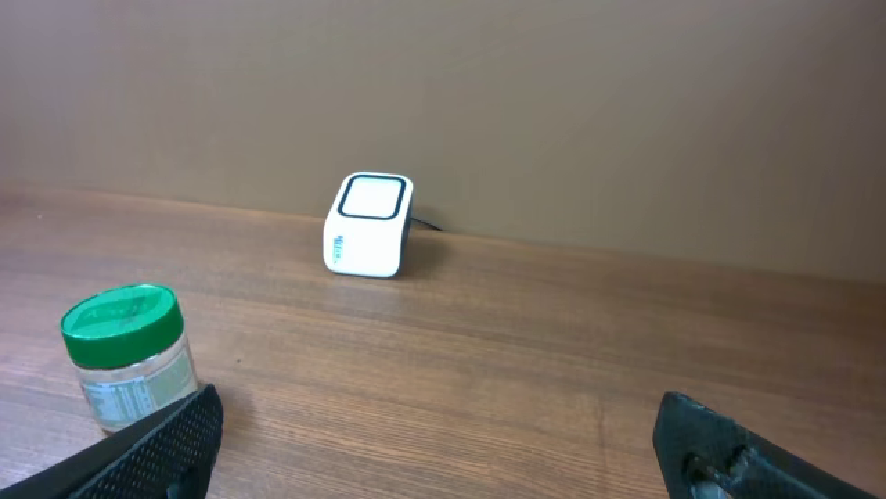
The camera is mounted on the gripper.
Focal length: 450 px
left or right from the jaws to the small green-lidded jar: left
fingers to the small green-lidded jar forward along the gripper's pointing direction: 14.6 centimetres
